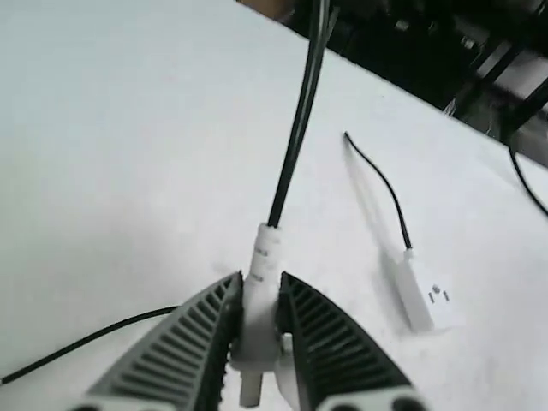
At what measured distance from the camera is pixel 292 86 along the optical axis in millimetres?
374

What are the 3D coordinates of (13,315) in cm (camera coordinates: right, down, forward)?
(-13.9, 5.7, 20.7)

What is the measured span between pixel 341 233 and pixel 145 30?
0.274m

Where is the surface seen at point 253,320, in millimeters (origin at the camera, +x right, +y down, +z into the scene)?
(-6, 34, 116)

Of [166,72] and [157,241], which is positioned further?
[166,72]

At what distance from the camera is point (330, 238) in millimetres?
281

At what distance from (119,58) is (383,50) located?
1402 mm

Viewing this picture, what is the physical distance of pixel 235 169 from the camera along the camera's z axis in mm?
298

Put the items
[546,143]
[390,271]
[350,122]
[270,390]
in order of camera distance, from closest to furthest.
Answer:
[270,390] < [390,271] < [350,122] < [546,143]

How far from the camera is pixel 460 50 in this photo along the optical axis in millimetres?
1421

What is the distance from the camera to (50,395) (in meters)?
0.191

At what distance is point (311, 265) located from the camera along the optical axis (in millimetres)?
265

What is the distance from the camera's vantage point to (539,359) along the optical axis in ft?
0.859

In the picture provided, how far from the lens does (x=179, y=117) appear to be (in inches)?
12.48

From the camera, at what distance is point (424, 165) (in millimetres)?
346

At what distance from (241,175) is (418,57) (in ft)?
4.799

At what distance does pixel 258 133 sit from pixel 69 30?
0.659 feet

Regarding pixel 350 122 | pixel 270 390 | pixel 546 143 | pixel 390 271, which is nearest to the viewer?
pixel 270 390

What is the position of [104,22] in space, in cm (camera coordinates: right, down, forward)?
(-16.2, -17.7, 37.1)

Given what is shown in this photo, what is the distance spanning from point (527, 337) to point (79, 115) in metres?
0.364

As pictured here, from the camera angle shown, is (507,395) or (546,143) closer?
(507,395)

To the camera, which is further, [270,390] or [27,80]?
[27,80]

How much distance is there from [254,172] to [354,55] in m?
1.430
